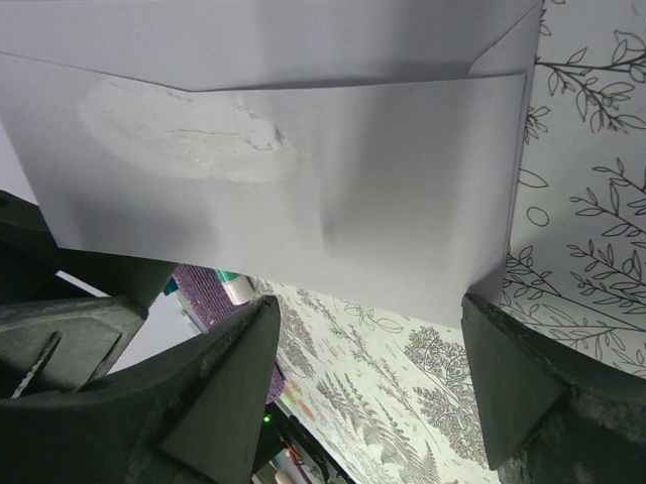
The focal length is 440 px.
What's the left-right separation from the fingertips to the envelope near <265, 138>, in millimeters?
Left by 39 millimeters

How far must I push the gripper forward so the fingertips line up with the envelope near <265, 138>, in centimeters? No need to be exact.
About 5 centimeters

